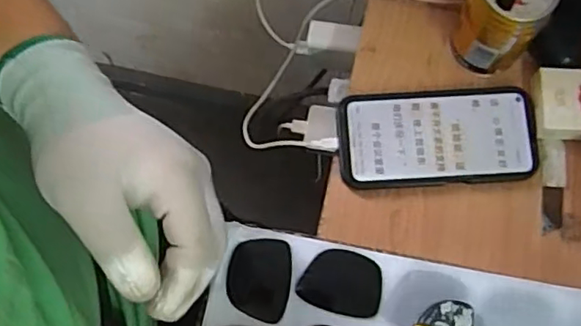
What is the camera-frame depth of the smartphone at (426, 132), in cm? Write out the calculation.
Edges: (338, 143), (536, 134)
Physical size across the view: about 16.8 cm
Apparent size = sqrt((536 - 338)^2 + (143 - 134)^2) = 198 px
Focal length: about 580 px
Depth = focal length * physical size / apparent size = 580 * 16.8 / 198 = 49.2 cm
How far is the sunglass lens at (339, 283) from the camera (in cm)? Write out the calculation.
Edges: (296, 284), (382, 284)
Physical size across the view: about 5.8 cm
Apparent size = 382 - 296 = 86 px
Depth = focal length * physical size / apparent size = 580 * 5.8 / 86 = 39.1 cm
